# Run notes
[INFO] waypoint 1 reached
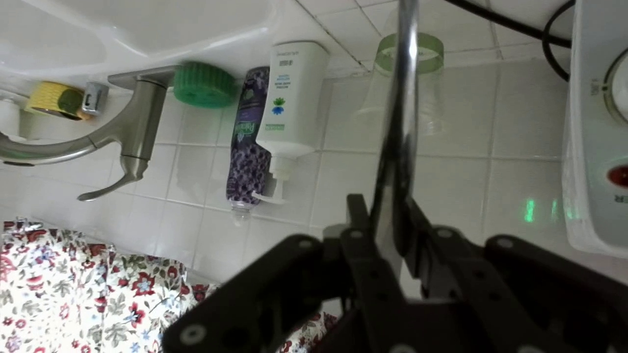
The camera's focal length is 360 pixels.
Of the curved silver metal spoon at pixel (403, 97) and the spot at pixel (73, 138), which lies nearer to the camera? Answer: curved silver metal spoon at pixel (403, 97)
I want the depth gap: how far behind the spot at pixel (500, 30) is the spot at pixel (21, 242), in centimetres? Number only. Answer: 43.7
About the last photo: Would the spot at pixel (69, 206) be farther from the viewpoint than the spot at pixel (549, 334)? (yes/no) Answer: Yes
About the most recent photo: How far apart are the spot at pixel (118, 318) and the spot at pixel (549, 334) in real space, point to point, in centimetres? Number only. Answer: 67.2
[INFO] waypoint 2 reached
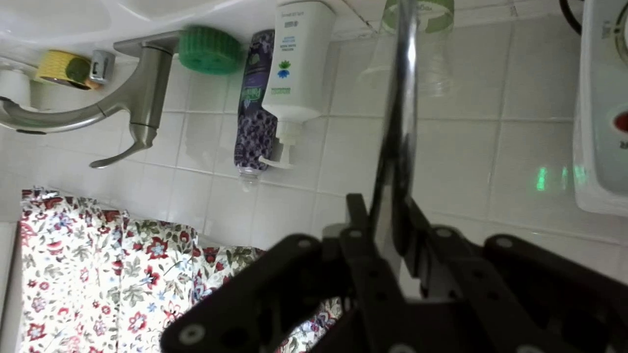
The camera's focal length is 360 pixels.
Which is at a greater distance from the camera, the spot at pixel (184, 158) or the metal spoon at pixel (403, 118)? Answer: spot at pixel (184, 158)
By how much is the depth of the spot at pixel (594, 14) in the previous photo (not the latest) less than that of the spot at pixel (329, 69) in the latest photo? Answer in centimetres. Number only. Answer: 37.9
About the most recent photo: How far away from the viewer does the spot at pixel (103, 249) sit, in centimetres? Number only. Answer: 69.0
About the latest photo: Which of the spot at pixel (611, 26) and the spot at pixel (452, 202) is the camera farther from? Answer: spot at pixel (452, 202)
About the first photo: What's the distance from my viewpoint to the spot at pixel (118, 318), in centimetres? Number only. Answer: 59.4
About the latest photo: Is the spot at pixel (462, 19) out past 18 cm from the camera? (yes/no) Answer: Yes
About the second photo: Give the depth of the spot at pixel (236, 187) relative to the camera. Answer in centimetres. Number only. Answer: 60.5
